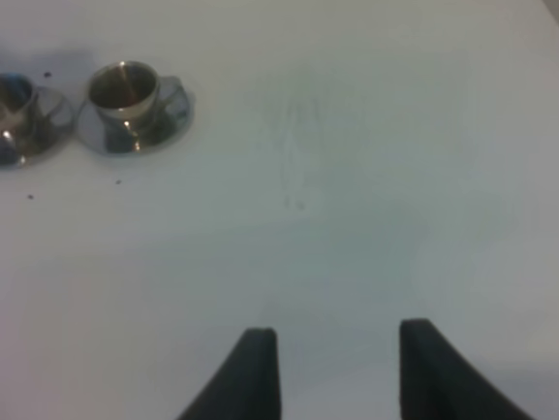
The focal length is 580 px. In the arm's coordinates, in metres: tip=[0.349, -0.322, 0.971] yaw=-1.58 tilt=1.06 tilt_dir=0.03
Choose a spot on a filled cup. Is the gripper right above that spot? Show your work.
Filled cup: at (124, 89)
Where the gripper would land: below the image
Gap right in the image ≈ -0.171 m
Gap up in the image ≈ 0.327 m
Image right, in the arm's axes = (cos(yaw), sin(yaw)) = (cos(-1.58), sin(-1.58)) = (-0.009, -1.000)
Image up, in the arm's axes = (-sin(yaw), cos(yaw)) = (1.000, -0.009)
Move = gap right × image right + gap up × image up = -0.171 × (-0.009, -1.000) + 0.327 × (1.000, -0.009) = (0.329, 0.168) m
Target = tip + move = (0.349, -0.322) + (0.329, 0.168) = (0.678, -0.154) m
Distance to move = √(0.329² + 0.168²) = 0.369 m
Lined up (within 0.02 m)? 0.369 ≥ 0.02, so no
